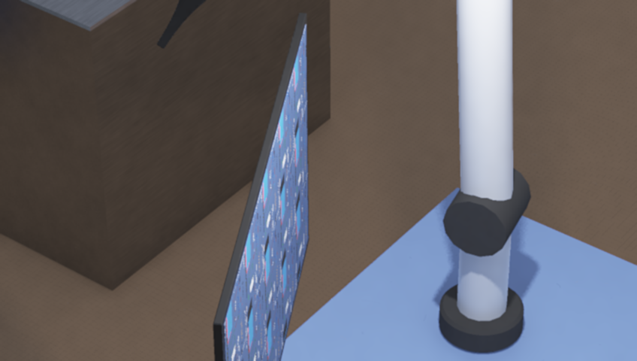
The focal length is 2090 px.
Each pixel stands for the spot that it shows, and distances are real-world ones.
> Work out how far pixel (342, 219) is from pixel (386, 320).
1.22 m
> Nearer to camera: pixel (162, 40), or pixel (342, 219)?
Pixel (162, 40)
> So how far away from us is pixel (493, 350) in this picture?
2.48 m
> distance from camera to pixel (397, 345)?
2.50 m
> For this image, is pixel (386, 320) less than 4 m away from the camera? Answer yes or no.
Yes
